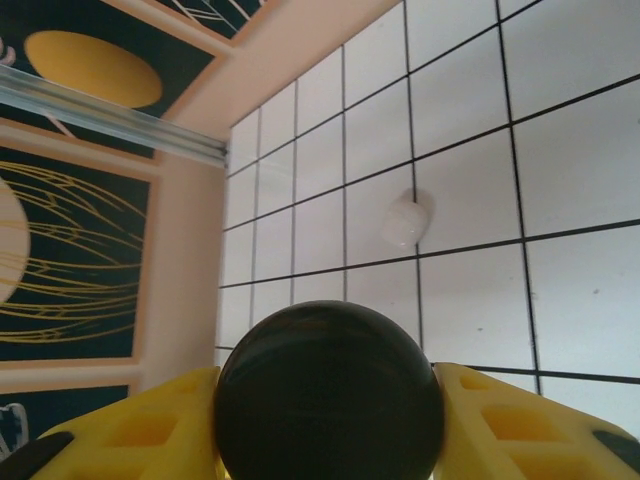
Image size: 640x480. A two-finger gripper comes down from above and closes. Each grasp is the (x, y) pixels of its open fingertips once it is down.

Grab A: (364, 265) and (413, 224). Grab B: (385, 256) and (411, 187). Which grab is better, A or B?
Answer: B

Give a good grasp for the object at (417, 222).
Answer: [[379, 242], [433, 201]]

